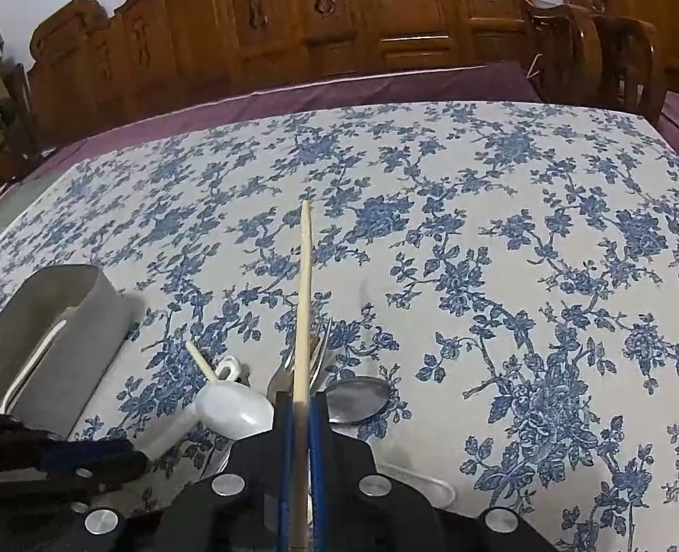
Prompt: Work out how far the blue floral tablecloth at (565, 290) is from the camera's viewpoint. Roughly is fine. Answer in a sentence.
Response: The blue floral tablecloth at (565, 290) has a depth from the camera of 25 centimetres.

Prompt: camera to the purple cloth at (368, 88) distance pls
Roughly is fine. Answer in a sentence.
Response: The purple cloth at (368, 88) lies at roughly 96 centimetres from the camera.

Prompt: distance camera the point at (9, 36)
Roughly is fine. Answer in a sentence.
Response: From the viewpoint of this photo, the point at (9, 36) is 129 centimetres away.

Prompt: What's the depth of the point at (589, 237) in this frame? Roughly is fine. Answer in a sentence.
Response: From the lens, the point at (589, 237) is about 28 centimetres away.

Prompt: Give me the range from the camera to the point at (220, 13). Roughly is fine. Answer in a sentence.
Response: Relative to the camera, the point at (220, 13) sits at a depth of 110 centimetres.

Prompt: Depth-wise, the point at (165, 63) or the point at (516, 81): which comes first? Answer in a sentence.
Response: Out of the point at (165, 63) and the point at (516, 81), closest to the camera is the point at (516, 81).

